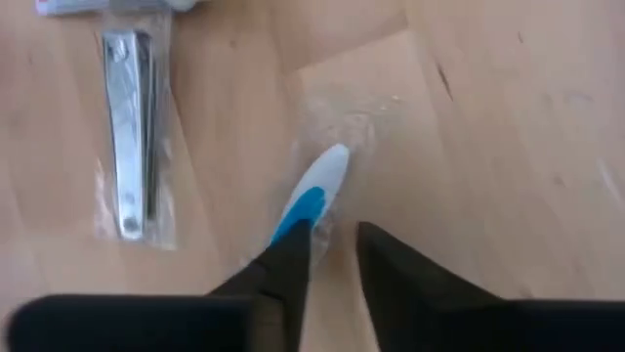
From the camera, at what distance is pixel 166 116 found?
11.5 centimetres

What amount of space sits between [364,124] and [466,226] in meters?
0.045

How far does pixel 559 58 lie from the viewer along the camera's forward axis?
0.089 metres

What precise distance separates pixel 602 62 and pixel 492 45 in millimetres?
28

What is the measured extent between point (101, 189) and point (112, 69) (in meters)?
0.046

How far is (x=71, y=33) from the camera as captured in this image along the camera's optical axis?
4.78 inches

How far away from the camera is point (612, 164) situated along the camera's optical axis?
8.8 cm

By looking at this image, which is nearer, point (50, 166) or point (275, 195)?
point (275, 195)

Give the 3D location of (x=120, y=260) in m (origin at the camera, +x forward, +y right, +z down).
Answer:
(0.126, -0.076, 0.033)

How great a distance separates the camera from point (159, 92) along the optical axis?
115mm

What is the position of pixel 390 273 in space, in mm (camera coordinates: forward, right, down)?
(76, 19, 23)

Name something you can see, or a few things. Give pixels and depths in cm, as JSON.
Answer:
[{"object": "blue-and-white toothbrush", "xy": [314, 191], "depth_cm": 10.1}, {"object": "wrapped nail clipper", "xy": [132, 137], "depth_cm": 11.4}]

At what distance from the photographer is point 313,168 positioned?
10.2 centimetres

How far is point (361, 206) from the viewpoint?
0.337 ft

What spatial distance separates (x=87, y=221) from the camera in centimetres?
12.6

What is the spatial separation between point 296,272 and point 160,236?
73 mm

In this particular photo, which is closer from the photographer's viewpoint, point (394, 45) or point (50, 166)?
point (394, 45)
